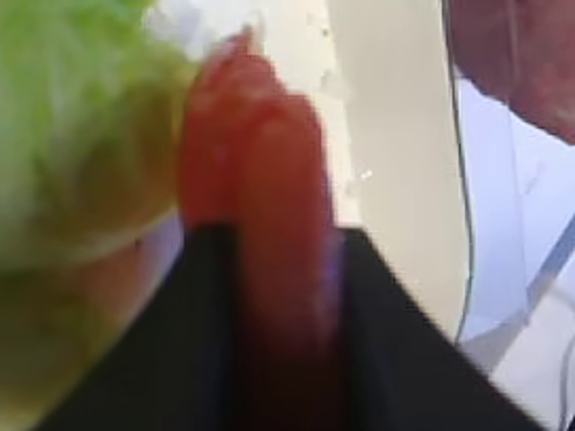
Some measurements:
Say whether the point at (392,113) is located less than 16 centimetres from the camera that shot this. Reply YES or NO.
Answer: NO
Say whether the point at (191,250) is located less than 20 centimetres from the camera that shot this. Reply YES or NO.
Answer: YES
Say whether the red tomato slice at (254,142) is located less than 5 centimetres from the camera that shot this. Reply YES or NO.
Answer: NO
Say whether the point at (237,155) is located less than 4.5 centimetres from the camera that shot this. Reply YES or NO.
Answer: NO
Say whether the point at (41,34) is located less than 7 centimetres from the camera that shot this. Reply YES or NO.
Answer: NO
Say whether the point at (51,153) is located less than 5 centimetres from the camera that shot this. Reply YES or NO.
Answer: NO
